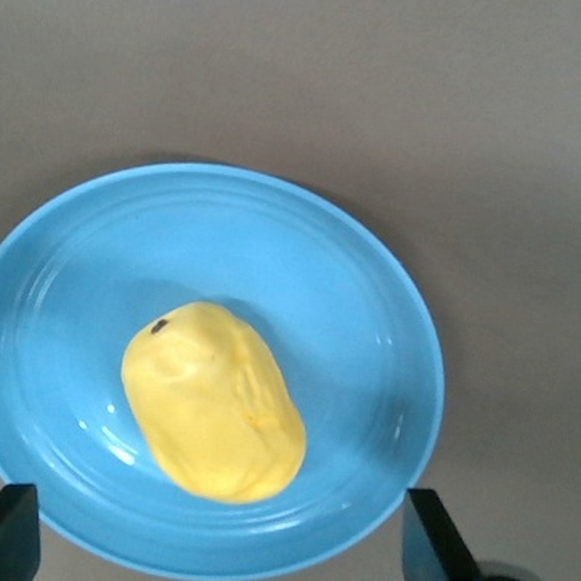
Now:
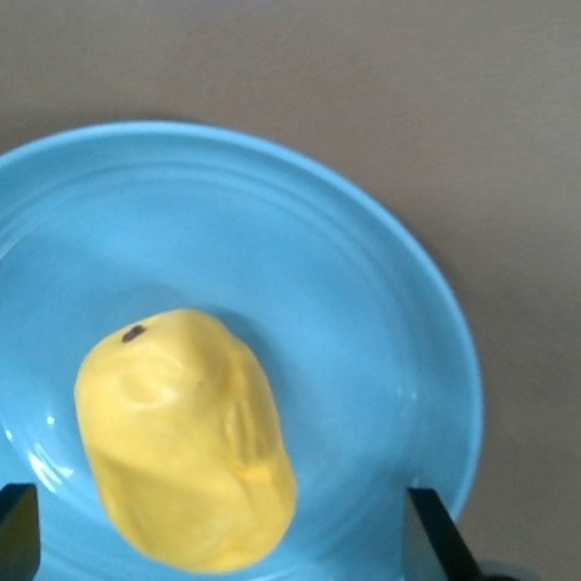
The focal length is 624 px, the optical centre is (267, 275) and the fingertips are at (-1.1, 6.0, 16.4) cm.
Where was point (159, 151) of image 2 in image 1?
[161, 183]
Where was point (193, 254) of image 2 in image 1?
[200, 258]
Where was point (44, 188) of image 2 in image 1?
[77, 223]
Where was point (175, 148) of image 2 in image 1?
[172, 179]
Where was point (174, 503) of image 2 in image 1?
[206, 450]
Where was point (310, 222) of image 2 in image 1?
[288, 221]
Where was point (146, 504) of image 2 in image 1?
[186, 453]
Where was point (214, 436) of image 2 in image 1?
[228, 396]
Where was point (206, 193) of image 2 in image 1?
[202, 209]
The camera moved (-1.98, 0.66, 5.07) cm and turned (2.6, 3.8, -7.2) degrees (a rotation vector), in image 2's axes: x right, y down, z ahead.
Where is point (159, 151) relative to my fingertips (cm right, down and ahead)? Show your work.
Same point in image 1: (161, 183)
Lens distortion: small
Corrected for the turn = (161, 183) rotated by (-2.6, -3.8, 7.2) degrees = (130, 195)
Shift in y = 195 − 151 = 44 px
Pixels from centre = 195 − 275 = -80 px
Depth = (focal length × move down − pixels from centre × move ahead) / shift = (624 × 0.66 − (-80) × 5.07) / 44 = (411.84 − (-405.6)) / 44 = 817.44 / 44 = 18.6 cm
Right of the camera = (x − centre x) × depth / focal length = (159 − 267) × 18.6 / 624 = -3.2 cm
Down from the camera = (y − centre y) × depth / focal length = (151 − 275) × 18.6 / 624 = -3.7 cm
Offset = (right, down, depth) − fingertips = (-3.2, -3.7, 18.6) − (-1.1, 6.0, 16.4) = (-2.1, -9.7, 2.2) cm
Between the fingers? no
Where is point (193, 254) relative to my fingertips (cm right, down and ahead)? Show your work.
Same point in image 1: (200, 258)
Lens distortion: small
Corrected for the turn = (200, 258) rotated by (-2.6, -3.8, 7.2) degrees = (159, 275)
Shift in x = 159 − 193 = -34 px
Pixels from centre = 159 − 267 = -108 px
Depth = (focal length × move right − pixels from centre × move ahead) / shift = (624 × (-1.98) − (-108) × 5.07) / (-34) = (-1235.52 − (-547.56)) / (-34) = -687.96 / (-34) = 20.2 cm
Right of the camera = (x − centre x) × depth / focal length = (193 − 267) × 20.2 / 624 = -2.4 cm
Down from the camera = (y − centre y) × depth / focal length = (254 − 275) × 20.2 / 624 = -0.7 cm
Offset = (right, down, depth) − fingertips = (-2.4, -0.7, 20.2) − (-1.1, 6.0, 16.4) = (-1.3, -6.7, 3.8) cm
Between the fingers? no
